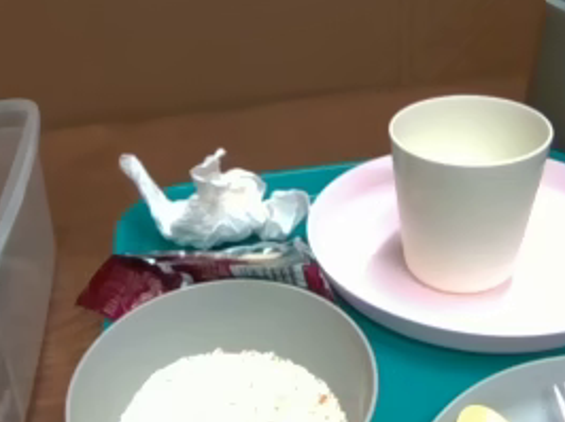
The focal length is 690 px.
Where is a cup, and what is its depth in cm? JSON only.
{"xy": [468, 138], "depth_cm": 36.1}
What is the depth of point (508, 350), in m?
0.314
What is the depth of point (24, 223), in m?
0.321
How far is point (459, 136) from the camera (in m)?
0.362
